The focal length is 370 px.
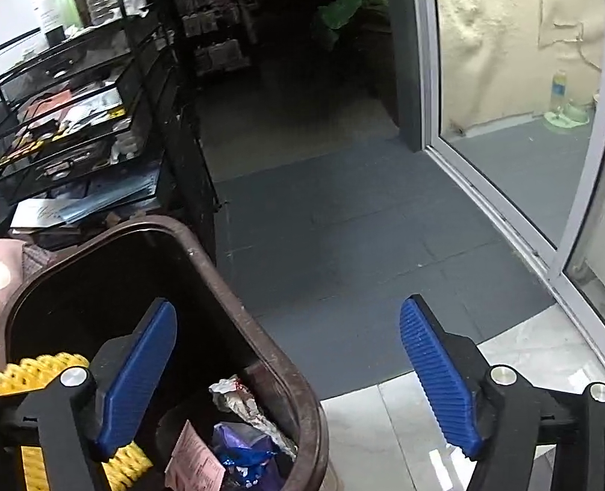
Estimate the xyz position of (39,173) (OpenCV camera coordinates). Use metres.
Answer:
(-0.492, -0.123, 0.558)

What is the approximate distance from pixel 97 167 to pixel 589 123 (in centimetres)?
204.6

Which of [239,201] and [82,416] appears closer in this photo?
[82,416]

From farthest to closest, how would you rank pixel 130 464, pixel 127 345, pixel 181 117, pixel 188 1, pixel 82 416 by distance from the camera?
pixel 188 1
pixel 181 117
pixel 130 464
pixel 127 345
pixel 82 416

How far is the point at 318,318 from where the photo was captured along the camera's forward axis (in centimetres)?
100.6

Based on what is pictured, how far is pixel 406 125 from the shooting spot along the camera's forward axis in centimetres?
150.5

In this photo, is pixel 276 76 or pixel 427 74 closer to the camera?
pixel 427 74

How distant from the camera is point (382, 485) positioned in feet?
2.128

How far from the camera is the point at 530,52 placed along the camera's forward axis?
1.248 meters

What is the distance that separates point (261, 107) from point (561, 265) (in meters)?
1.942

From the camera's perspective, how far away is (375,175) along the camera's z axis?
4.794 feet

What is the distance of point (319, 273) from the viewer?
113.0cm

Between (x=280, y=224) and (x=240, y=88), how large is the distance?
5.750 feet

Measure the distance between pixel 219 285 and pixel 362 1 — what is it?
5.869ft

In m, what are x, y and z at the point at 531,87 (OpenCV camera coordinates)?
(1.074, -0.698, 1.366)

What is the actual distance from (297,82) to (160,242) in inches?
95.42

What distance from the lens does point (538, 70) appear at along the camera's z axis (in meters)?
1.317

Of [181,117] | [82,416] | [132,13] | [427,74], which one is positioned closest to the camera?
[82,416]

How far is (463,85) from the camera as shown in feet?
4.206

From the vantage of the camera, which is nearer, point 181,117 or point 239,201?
point 181,117

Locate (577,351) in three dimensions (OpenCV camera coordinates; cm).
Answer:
(71.2, 29.6, 74.3)

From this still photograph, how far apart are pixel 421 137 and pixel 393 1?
569 millimetres

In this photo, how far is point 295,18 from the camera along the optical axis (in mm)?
2815
